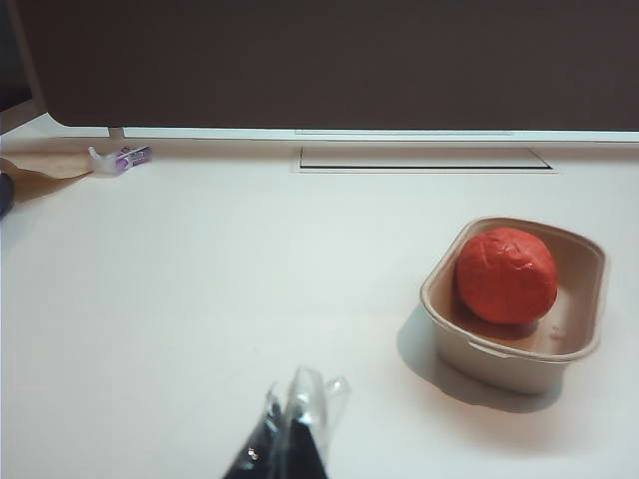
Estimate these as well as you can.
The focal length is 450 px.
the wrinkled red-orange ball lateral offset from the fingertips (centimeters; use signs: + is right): +13
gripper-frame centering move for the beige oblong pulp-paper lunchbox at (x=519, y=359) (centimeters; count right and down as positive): (+12, +11)
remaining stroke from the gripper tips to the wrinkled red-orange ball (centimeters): 21
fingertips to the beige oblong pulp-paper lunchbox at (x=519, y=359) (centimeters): 21
